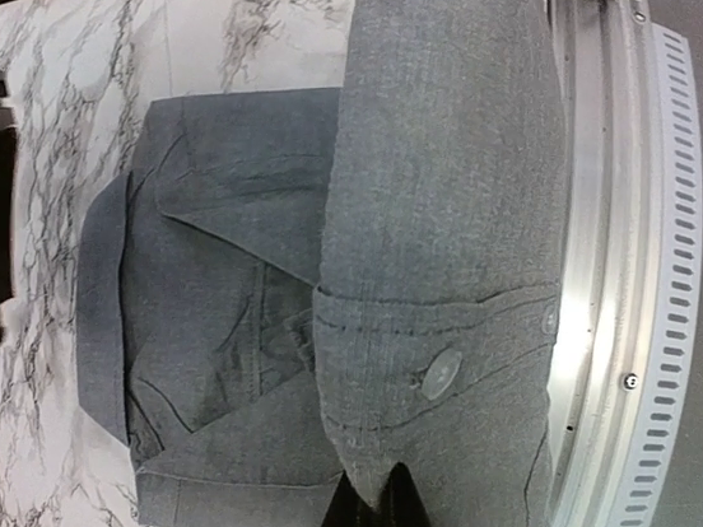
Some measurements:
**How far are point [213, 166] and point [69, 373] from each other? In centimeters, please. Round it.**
17 cm

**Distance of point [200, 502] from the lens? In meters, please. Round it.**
0.21 m

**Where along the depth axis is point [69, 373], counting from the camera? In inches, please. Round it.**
10 in

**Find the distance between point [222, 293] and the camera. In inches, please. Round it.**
9 in

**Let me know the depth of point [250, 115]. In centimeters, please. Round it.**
24 cm

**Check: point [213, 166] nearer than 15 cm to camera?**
No

